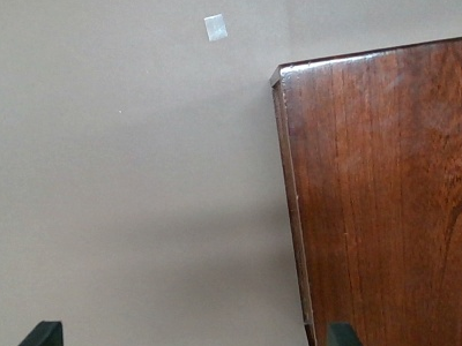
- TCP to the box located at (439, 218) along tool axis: 21 cm
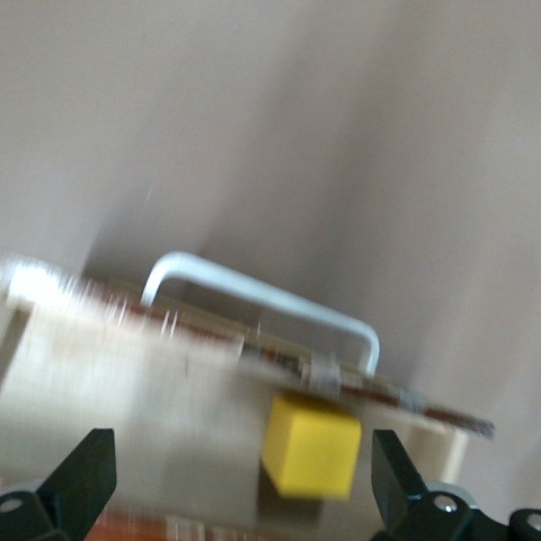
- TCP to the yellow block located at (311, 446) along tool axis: 12 cm
